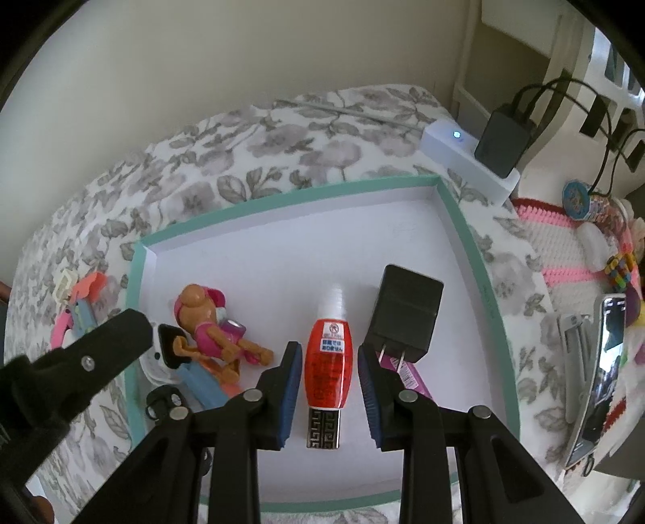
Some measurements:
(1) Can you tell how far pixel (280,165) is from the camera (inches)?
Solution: About 9.5 in from the camera.
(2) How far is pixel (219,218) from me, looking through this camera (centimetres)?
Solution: Estimated at 19.7 cm.
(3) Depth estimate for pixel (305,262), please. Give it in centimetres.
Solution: Looks like 19.7 cm.
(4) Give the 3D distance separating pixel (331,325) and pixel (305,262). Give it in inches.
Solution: My estimate is 2.8 in.
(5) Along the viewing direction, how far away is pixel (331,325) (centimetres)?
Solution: Depth: 14.0 cm.
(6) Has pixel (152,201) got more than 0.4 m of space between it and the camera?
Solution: no
